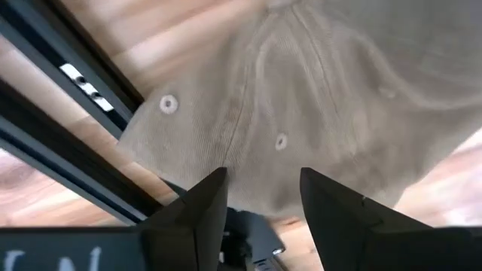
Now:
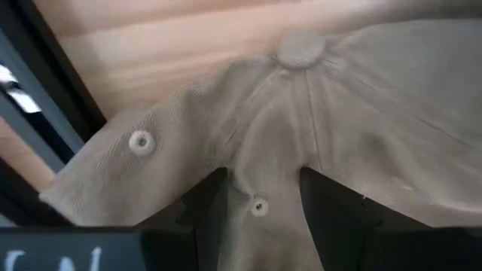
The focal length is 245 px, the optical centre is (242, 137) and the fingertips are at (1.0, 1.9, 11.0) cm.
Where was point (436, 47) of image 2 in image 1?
out of view
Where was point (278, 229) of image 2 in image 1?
[296, 159]
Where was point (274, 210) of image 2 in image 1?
[292, 142]
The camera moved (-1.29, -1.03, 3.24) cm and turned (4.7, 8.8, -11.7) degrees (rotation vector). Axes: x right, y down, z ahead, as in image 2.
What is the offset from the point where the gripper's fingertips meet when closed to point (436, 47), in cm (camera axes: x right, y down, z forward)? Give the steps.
Match in image 1: out of view, so can't triangulate
Depth by eye ≈ 10.9 cm
Right of the camera = (x - centre x) * depth / focal length = (436 - 242) * 10.9 / 245 = 8.6 cm
Down from the camera = (y - centre y) * depth / focal length = (47 - 137) * 10.9 / 245 = -4.0 cm
Offset = (right, down, depth) - fingertips = (8.6, -4.0, 10.9) - (1.0, 1.9, 11.0) = (7.6, -5.9, -0.1) cm
Would the fingertips close on that exact spot? no
